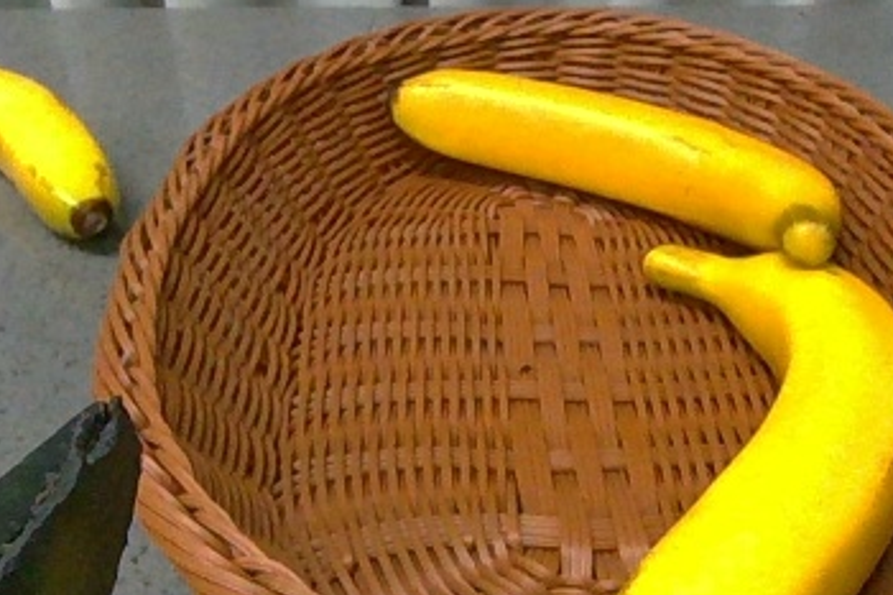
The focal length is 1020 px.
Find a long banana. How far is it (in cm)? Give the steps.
Pixel: (646, 154)
Endpoints: (405, 84), (839, 217)
Size in pixels = √((839 - 405)² + (217 - 84)²) = 454 px
Real size ≈ 17.3 cm
Depth = focal length × real size / size in pixels = 1020 × 17.3 / 454 = 38.9 cm
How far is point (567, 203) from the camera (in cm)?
41.1
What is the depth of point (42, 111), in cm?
44.3
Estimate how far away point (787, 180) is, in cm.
34.8
